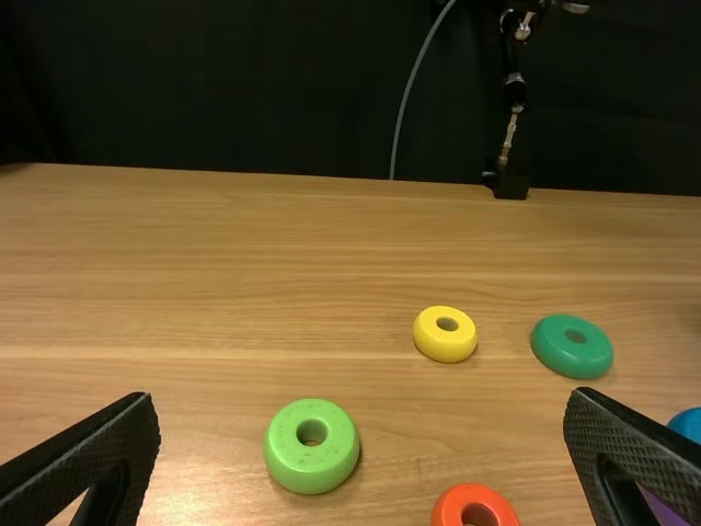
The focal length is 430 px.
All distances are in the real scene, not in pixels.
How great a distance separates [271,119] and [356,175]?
0.515 ft

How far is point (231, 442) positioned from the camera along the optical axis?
0.815ft

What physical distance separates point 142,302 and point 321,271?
15.5cm

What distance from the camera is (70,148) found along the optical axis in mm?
651

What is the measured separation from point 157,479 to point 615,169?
0.808 meters

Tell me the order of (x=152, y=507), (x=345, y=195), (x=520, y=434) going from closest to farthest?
1. (x=152, y=507)
2. (x=520, y=434)
3. (x=345, y=195)

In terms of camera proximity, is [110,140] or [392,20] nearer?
[392,20]

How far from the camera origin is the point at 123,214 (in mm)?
469

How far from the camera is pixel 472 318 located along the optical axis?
0.364m

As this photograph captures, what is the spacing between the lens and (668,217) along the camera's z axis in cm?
58.9

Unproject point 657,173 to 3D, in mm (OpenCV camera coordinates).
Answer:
(535, -153, 747)

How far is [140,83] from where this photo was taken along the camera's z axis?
1.992ft

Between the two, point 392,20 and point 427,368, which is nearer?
point 427,368

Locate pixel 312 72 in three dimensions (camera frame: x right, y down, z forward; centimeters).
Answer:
(-5.9, -27.0, 61.3)

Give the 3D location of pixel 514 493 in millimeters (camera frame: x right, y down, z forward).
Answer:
(88, 129, 234)

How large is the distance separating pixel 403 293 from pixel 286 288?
4.13 inches

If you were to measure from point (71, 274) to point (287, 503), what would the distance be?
28.4 cm

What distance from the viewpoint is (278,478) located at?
22.1 centimetres

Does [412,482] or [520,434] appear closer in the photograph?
[412,482]

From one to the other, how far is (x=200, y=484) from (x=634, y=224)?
58.7 centimetres

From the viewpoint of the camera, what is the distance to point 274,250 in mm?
433

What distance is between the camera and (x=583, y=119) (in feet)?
2.282

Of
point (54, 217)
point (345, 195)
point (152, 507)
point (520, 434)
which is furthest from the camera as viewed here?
point (345, 195)
